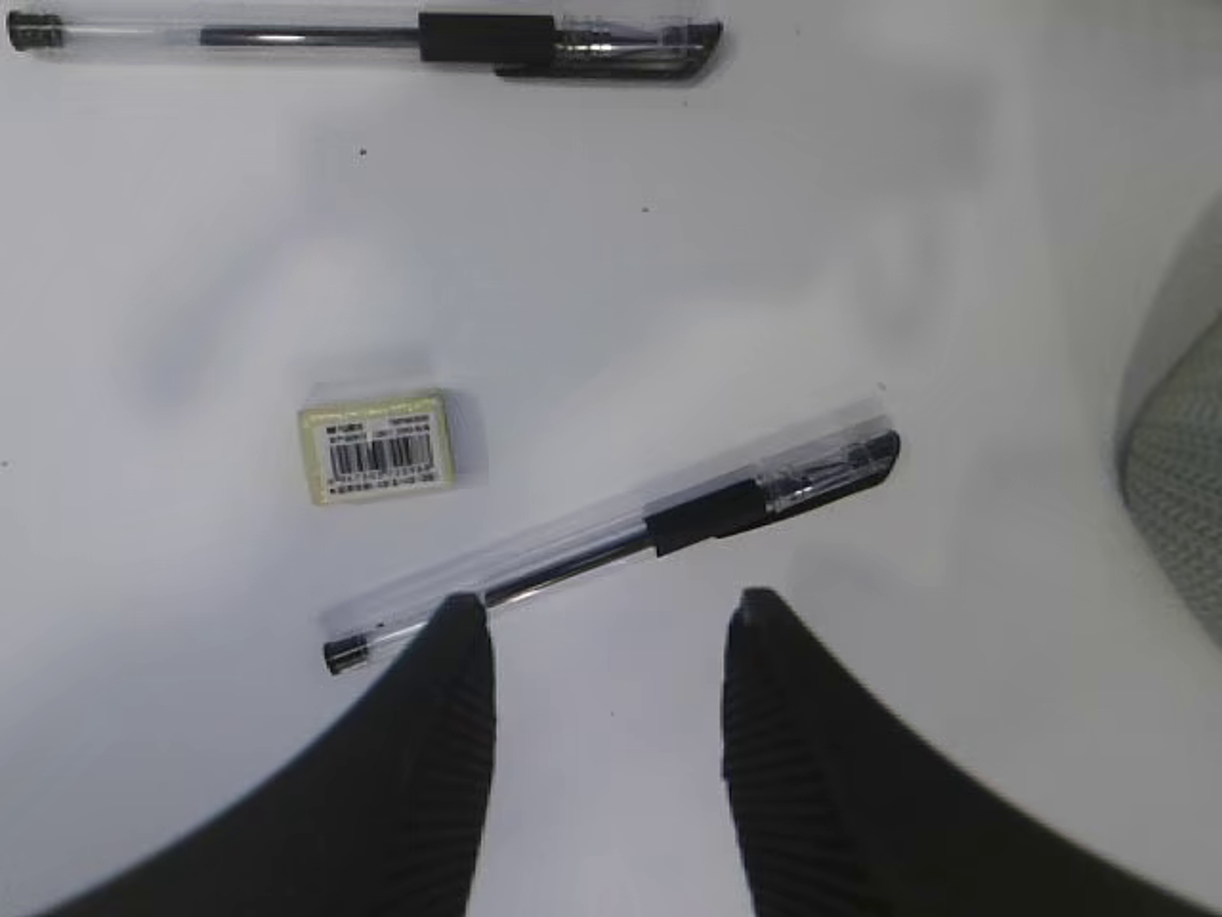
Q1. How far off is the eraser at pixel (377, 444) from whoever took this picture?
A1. ~8.3 inches

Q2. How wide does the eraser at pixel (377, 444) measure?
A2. ~0.9 inches

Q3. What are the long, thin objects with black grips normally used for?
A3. Writing

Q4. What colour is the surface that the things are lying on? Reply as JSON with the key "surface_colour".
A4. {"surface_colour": "white"}

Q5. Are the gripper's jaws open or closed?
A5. Open

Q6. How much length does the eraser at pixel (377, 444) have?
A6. ~1.3 inches

